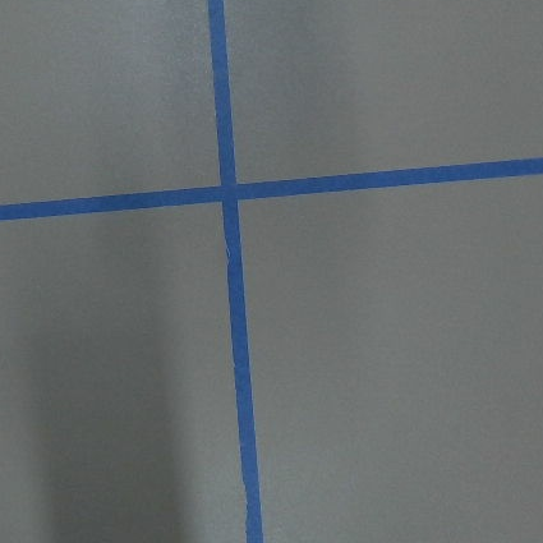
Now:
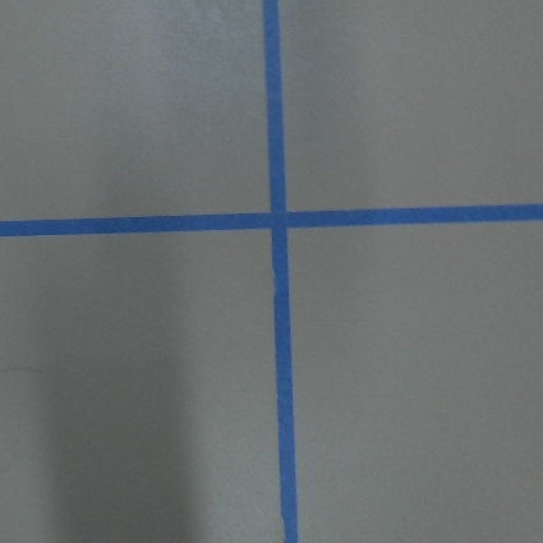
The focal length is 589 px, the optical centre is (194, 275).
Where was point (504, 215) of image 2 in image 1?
[448, 179]
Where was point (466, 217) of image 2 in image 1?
[412, 183]
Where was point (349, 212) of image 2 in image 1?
[298, 182]
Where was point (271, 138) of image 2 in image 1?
[219, 114]
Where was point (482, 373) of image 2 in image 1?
[433, 334]
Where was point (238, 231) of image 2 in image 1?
[190, 206]
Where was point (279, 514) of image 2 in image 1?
[240, 480]
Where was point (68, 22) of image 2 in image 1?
[19, 10]
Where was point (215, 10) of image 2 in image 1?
out of view
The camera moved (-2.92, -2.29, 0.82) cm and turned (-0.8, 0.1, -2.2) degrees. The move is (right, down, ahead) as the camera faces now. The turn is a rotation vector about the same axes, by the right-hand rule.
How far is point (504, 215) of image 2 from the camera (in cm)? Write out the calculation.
In image 1: (448, 179)
Lens distortion: small
Corrected for the turn = (448, 179) rotated by (0.8, -0.1, 2.2) degrees = (451, 180)
Disparity in x = 451 - 504 = -53 px
Pixels from centre = 451 - 194 = 257 px
Depth = (focal length × move right - pixels from centre × move ahead) / disparity = (589 × (-2.92) - 257 × 0.82) / (-53) = (-1719.88 - 210.74) / (-53) = -1930.62 / (-53) = 36.4 cm
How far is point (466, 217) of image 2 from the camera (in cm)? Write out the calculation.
In image 1: (412, 183)
Lens distortion: small
Corrected for the turn = (412, 183) rotated by (0.8, -0.1, 2.2) degrees = (415, 183)
Disparity in x = 415 - 466 = -51 px
Pixels from centre = 415 - 194 = 221 px
Depth = (focal length × move right - pixels from centre × move ahead) / disparity = (589 × (-2.92) - 221 × 0.82) / (-51) = (-1719.88 - 181.22) / (-51) = -1901.1 / (-51) = 37.3 cm
